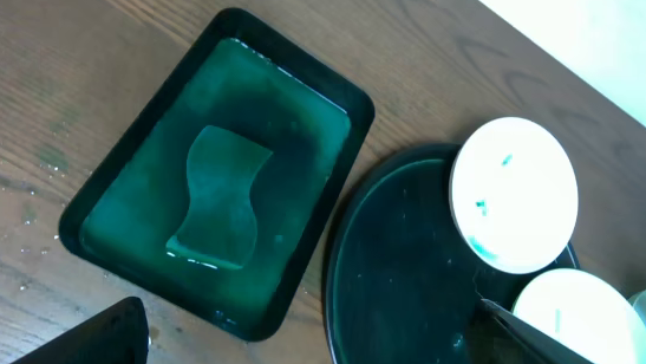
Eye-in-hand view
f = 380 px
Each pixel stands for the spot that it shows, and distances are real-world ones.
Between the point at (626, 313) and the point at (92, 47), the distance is 680 mm.
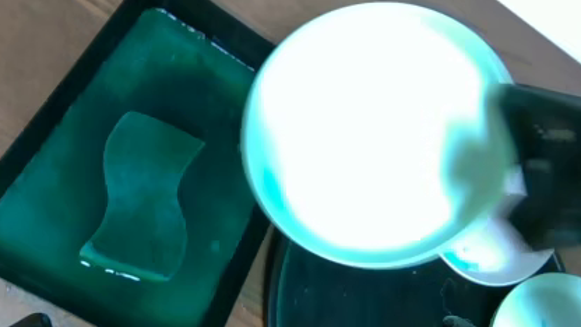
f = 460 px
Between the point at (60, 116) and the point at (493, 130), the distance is 306 mm.
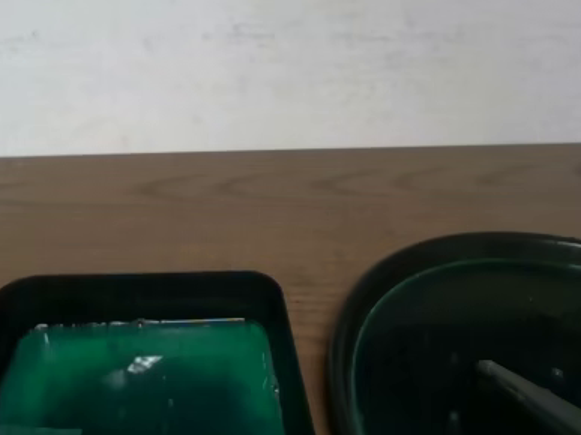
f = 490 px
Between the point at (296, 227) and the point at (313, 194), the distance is 71 mm.
